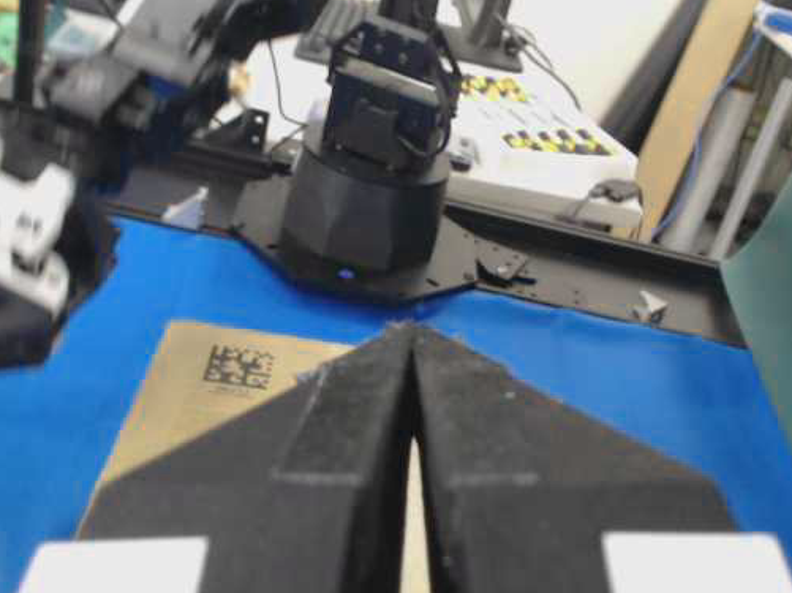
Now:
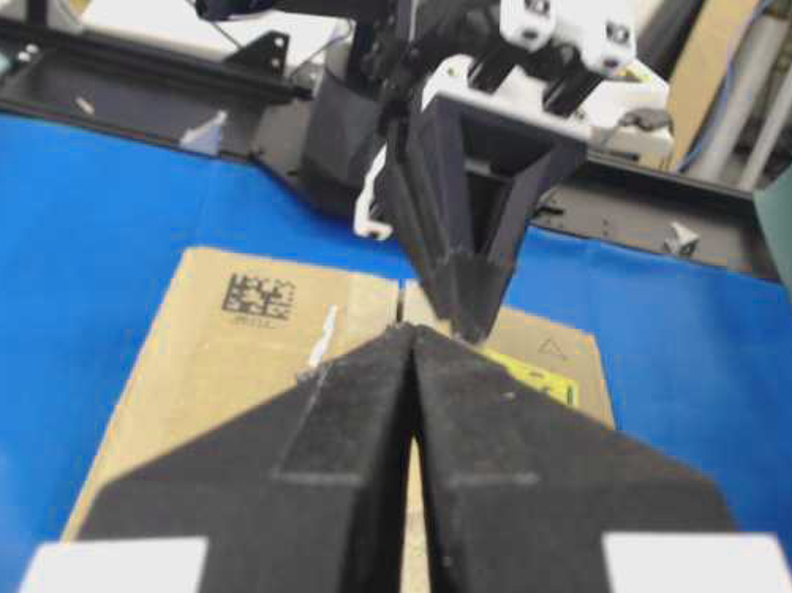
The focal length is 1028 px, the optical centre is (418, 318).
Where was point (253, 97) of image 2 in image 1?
[234, 173]
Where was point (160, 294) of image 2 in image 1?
[143, 366]
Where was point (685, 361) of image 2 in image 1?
[654, 425]
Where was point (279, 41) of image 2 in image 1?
[259, 119]
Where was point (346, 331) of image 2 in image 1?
hidden
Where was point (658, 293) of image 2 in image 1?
[628, 359]
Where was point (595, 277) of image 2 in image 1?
[566, 344]
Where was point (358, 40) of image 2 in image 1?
[334, 120]
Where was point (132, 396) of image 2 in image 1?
[116, 464]
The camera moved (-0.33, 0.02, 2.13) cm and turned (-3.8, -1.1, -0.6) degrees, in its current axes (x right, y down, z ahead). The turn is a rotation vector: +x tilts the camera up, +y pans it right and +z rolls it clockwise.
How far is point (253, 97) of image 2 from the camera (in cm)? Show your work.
Same point in image 1: (234, 173)
Lens distortion: small
Corrected for the turn = (234, 173) rotated by (3.8, 1.1, 0.6) degrees = (254, 101)
Shift in y = 101 - 97 = 4 px, too small to triangulate
Depth ~ 90.5 cm
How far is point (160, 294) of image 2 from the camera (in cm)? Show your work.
Same point in image 1: (143, 366)
Lens distortion: small
Corrected for the turn = (143, 366) rotated by (3.8, 1.1, 0.6) degrees = (164, 295)
Shift in x = 164 - 160 = 4 px, too small to triangulate
Depth ~ 62.5 cm
